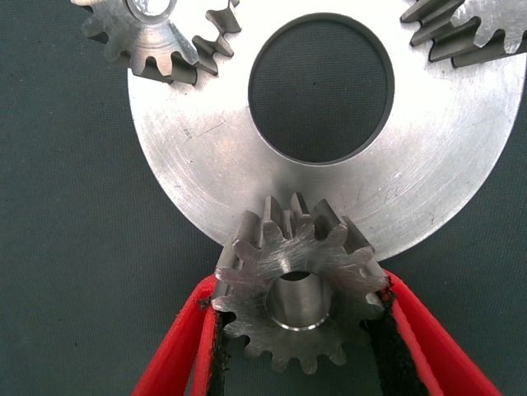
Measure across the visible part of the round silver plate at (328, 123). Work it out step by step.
Physical size: about 13.7 cm
Edge pixels: (131, 103), (505, 141)
Apparent size = sqrt((505 - 131)^2 + (141 - 103)^2) = 376 px
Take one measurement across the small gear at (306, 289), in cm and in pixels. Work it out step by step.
Physical size: about 3.8 cm
Edge pixels: (225, 245), (362, 319)
Apparent size = sqrt((362 - 225)^2 + (319 - 245)^2) = 156 px
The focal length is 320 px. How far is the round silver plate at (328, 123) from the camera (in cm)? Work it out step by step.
Distance = focal length * physical size / apparent size = 320 * 13.7 / 376 = 11.7 cm
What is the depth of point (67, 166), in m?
0.13
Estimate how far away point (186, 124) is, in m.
0.12
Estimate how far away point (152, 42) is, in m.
0.08
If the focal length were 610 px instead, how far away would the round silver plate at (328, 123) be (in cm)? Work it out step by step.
Distance = focal length * physical size / apparent size = 610 * 13.7 / 376 = 22.2 cm
